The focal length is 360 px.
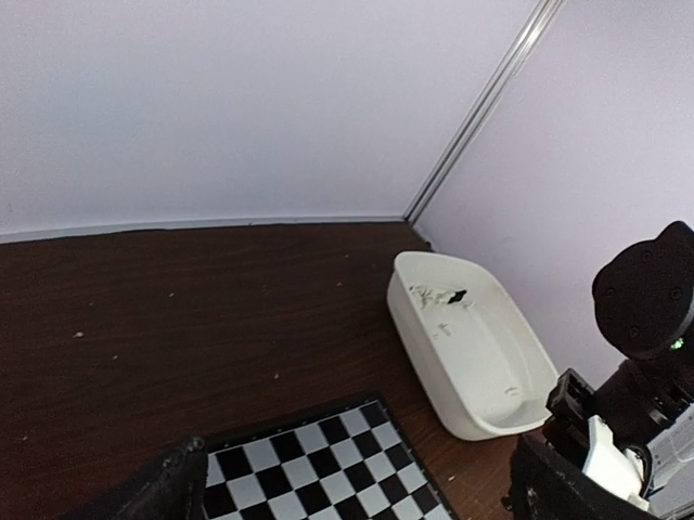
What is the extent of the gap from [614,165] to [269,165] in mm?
664

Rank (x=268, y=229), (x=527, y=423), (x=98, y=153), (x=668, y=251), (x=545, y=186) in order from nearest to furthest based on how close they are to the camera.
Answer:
1. (x=668, y=251)
2. (x=98, y=153)
3. (x=527, y=423)
4. (x=268, y=229)
5. (x=545, y=186)

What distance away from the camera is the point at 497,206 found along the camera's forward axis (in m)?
0.793

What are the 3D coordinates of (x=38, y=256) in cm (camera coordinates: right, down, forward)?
(-43.8, -2.0, 37.0)

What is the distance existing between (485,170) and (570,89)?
0.929ft

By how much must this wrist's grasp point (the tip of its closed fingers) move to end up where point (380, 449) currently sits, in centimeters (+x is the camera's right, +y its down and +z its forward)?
(2.7, 16.2, 31.2)

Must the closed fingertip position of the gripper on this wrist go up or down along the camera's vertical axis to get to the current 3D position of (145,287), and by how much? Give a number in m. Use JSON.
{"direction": "up", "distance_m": 0.031}

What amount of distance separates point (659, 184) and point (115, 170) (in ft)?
3.064

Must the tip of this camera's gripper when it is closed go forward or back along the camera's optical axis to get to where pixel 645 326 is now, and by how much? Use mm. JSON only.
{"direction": "forward", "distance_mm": 35}

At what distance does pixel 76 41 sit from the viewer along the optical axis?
280mm

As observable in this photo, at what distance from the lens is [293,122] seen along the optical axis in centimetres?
56.4

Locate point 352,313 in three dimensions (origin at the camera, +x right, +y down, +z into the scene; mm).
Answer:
(-6, 69, 584)

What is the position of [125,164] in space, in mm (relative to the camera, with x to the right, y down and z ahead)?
(-335, -154, 440)

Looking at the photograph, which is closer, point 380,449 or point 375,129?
point 380,449

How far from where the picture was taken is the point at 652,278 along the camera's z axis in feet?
0.435

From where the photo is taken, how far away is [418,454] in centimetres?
42.1

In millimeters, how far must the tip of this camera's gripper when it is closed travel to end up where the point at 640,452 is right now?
218

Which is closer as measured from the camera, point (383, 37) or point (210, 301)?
point (210, 301)

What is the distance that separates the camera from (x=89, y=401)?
0.972ft

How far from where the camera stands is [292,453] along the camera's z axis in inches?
14.00

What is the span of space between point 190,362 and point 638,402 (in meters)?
0.436

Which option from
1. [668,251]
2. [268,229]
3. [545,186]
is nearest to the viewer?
[668,251]

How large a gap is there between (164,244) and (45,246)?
0.189 metres

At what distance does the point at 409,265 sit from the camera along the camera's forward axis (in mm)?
644

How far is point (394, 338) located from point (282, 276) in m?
0.205

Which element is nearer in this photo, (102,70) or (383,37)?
(102,70)

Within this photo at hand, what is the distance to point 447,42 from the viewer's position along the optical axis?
591 millimetres
